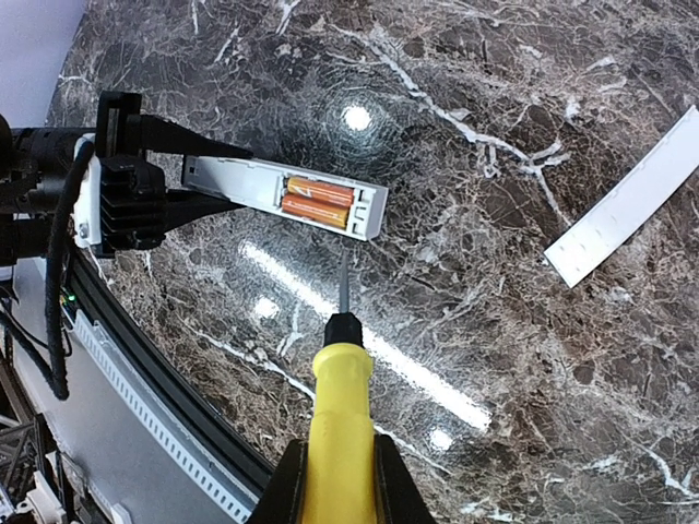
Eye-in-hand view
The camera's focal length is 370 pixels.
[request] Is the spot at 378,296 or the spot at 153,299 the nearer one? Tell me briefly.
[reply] The spot at 378,296.
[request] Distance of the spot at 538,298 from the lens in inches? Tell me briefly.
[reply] 8.4 inches from the camera.
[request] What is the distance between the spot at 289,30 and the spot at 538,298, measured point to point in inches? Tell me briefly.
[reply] That's roughly 11.0 inches.
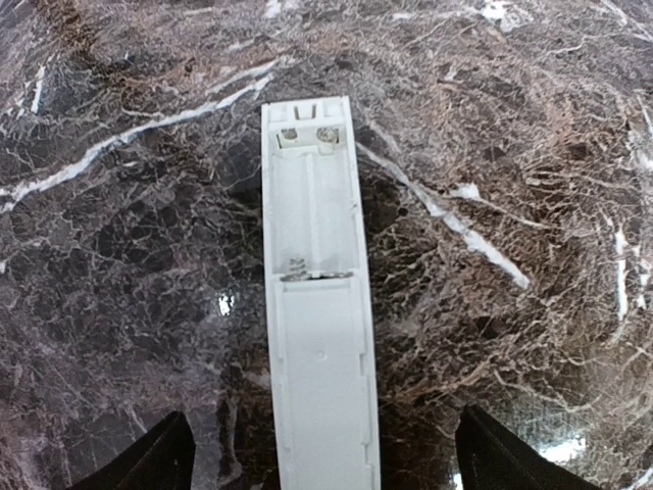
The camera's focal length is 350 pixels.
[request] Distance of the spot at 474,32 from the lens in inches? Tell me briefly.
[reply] 5.4 inches from the camera.
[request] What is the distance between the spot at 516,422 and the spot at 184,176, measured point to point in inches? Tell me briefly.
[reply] That's roughly 6.3 inches.
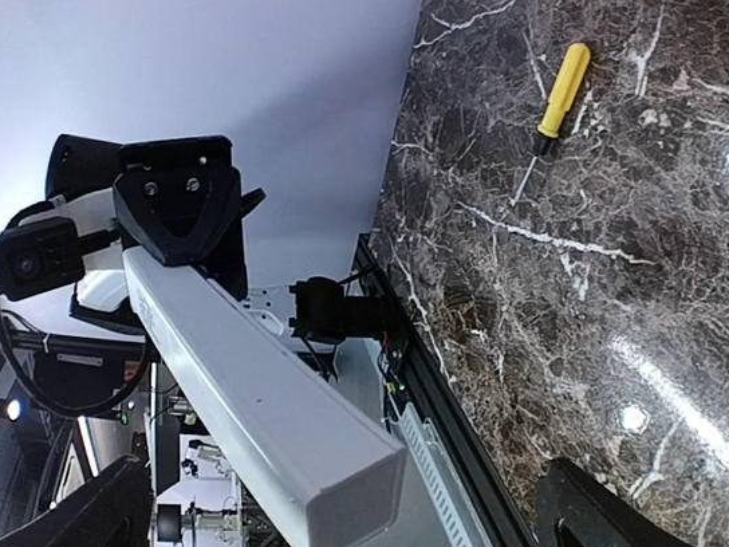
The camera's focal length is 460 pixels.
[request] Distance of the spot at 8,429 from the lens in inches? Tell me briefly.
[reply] 130.2 inches from the camera.
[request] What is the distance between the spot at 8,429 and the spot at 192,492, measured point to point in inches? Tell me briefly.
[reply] That's roughly 79.0 inches.
